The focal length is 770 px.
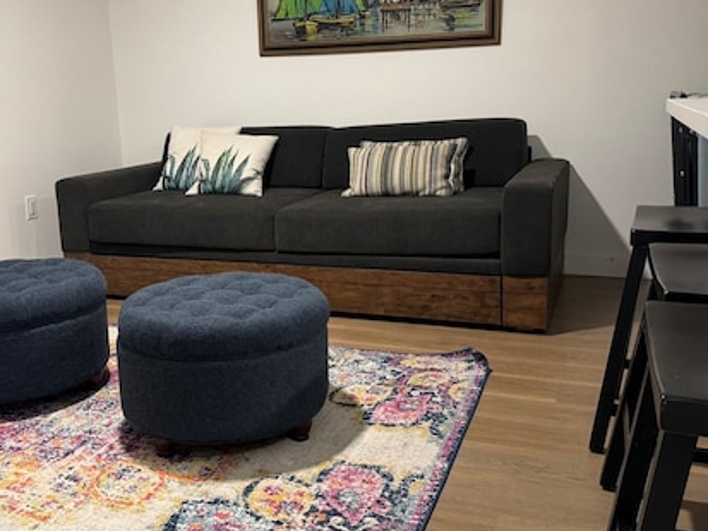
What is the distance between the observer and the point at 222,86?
4.53 metres

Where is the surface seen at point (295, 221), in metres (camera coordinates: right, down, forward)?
(-0.26, -0.20, 3.47)

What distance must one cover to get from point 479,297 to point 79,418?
1.65 metres

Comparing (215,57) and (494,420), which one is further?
(215,57)

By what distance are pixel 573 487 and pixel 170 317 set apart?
113cm

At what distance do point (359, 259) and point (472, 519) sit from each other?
167 centimetres

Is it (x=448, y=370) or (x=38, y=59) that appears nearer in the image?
(x=448, y=370)

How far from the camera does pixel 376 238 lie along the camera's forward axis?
335cm

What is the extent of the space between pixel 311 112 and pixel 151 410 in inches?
104

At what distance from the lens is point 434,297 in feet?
10.9

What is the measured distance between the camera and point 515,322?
323 centimetres

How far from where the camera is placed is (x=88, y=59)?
448 centimetres

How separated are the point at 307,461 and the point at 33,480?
0.74 m

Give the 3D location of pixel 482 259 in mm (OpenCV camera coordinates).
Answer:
(525, -27, 3251)

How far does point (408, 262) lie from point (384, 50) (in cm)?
142

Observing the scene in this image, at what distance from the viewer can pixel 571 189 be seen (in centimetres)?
408

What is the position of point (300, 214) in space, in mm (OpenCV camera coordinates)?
(-241, -228, 3469)

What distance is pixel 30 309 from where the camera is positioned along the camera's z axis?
2.32 metres

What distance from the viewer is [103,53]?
4.62m

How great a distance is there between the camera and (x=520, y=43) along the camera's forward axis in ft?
13.0

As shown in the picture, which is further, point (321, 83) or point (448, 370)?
point (321, 83)

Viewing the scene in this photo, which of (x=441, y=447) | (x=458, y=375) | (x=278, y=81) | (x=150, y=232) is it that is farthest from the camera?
(x=278, y=81)

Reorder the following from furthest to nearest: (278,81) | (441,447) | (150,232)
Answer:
1. (278,81)
2. (150,232)
3. (441,447)
